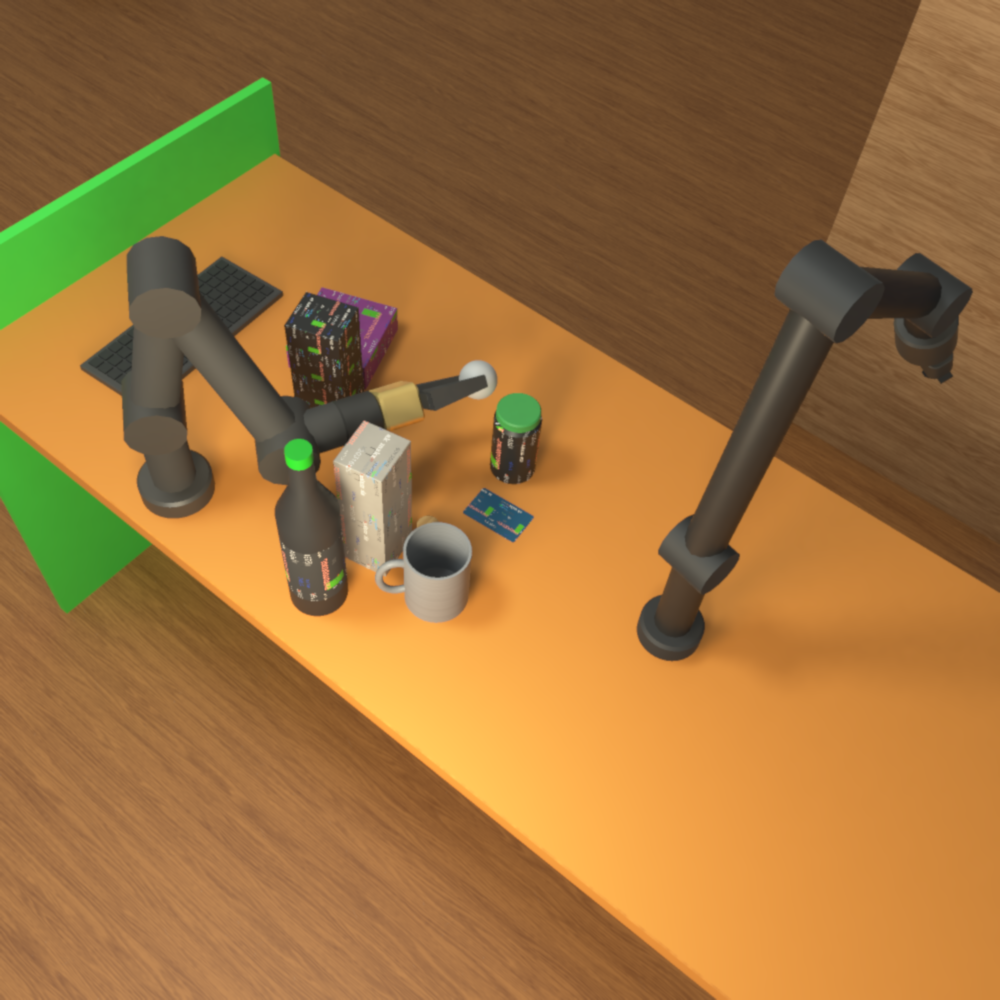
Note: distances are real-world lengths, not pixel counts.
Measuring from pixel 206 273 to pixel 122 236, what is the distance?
157 mm

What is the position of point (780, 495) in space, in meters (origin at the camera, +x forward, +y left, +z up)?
(1.566, -0.402, 0.006)

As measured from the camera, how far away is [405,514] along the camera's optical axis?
4.644ft

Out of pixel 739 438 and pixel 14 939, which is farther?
pixel 14 939

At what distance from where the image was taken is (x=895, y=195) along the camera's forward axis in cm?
204.9

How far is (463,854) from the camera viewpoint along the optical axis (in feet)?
6.450

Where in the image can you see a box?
[374, 495]

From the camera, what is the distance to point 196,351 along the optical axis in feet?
4.065

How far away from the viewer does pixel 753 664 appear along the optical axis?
1406mm

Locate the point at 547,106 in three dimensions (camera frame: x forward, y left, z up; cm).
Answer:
(326.9, -14.2, 117.8)

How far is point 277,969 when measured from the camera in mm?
1836

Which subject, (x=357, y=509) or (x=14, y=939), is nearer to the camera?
(x=357, y=509)

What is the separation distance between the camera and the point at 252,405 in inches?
51.01

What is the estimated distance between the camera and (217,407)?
1598 millimetres

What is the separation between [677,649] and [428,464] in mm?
445

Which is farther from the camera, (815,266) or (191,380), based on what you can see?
(191,380)

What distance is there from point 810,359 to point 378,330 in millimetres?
800

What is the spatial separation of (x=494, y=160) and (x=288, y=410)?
1982 millimetres
